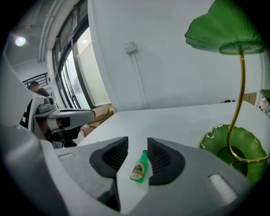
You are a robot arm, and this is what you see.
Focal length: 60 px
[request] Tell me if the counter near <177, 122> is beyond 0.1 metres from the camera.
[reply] yes
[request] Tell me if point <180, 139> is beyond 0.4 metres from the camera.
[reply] no
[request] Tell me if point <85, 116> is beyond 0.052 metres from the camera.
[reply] yes
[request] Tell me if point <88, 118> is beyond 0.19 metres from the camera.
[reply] no
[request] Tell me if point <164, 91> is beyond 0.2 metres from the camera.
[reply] yes
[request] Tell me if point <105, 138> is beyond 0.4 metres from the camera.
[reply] no
